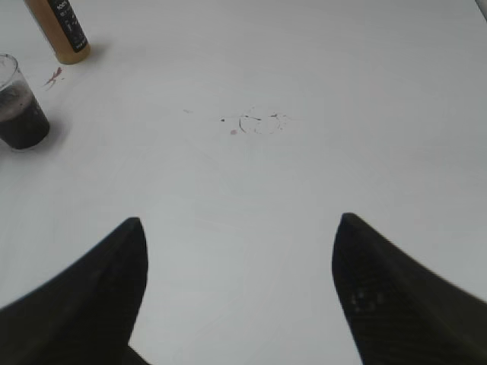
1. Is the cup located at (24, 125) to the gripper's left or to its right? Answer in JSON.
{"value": "left"}
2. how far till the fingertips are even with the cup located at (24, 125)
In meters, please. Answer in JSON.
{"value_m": 0.319}
